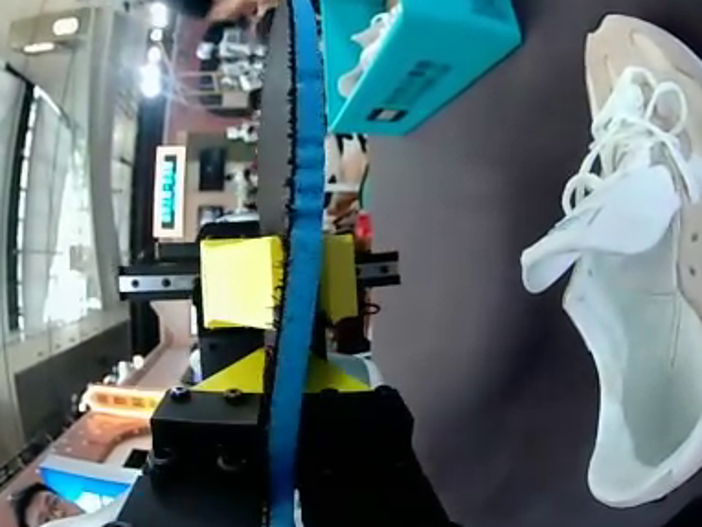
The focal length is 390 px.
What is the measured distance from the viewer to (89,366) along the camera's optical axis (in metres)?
5.69

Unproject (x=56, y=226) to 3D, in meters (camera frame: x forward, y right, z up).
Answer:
(5.241, -5.029, 0.481)

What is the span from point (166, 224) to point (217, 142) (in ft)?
6.01

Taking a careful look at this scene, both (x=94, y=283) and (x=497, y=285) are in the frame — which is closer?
(x=497, y=285)

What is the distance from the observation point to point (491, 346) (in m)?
0.44

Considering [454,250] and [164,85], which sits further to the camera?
[164,85]

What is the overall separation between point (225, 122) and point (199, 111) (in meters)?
0.54

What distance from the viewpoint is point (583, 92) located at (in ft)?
0.88

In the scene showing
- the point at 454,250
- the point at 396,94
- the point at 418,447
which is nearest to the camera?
the point at 396,94

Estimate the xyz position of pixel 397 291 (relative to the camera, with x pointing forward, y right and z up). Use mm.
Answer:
(751, 92, -54)

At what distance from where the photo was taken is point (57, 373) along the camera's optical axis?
4910 millimetres

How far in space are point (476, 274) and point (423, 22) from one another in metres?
0.30

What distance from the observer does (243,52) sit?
4.02m

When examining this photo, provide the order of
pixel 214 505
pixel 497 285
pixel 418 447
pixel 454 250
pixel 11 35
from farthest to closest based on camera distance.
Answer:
pixel 11 35 > pixel 418 447 > pixel 454 250 > pixel 497 285 > pixel 214 505

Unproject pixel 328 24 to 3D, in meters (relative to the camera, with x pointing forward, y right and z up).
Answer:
(0.637, -0.029, 0.452)

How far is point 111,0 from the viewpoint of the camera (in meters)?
4.38

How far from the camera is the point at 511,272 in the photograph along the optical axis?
0.41m

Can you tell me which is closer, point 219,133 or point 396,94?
point 396,94

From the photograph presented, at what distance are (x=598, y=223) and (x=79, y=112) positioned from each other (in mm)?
7271

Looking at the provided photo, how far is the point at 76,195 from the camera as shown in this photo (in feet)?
18.36

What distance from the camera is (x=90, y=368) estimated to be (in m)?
5.72

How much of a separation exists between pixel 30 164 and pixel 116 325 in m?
3.51

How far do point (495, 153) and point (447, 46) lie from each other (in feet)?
0.44
